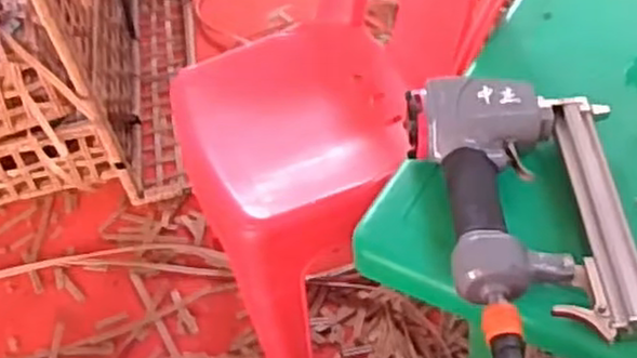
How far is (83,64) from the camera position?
1.139 metres

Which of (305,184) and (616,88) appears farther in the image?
(305,184)

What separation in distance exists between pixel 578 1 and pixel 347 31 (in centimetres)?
33.9

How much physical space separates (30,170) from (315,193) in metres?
0.595

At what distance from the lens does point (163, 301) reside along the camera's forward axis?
1179 mm

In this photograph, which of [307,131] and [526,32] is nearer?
[526,32]

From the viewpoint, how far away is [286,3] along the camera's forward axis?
1.603 meters

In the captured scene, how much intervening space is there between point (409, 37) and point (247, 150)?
256 millimetres

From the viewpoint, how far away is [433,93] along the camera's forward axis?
0.652m

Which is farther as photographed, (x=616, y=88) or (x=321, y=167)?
(x=321, y=167)

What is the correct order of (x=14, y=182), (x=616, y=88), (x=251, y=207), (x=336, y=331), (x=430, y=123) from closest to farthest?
(x=430, y=123), (x=616, y=88), (x=251, y=207), (x=336, y=331), (x=14, y=182)

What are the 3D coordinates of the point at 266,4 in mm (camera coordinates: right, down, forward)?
(-105, -353, 1598)

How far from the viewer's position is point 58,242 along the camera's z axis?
1253 mm

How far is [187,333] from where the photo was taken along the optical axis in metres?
1.135

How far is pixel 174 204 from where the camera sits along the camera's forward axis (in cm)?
128.0

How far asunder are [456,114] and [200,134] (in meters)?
0.424

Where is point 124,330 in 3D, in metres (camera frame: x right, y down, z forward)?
(-0.283, 0.221, 1.142)

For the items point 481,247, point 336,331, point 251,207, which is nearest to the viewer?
point 481,247

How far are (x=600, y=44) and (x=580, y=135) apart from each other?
0.169m

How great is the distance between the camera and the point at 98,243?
1.248 meters

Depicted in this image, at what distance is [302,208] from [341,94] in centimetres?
21.4

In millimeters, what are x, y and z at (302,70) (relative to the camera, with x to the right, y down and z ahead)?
(-22, -145, 1054)

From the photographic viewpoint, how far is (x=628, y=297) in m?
0.547
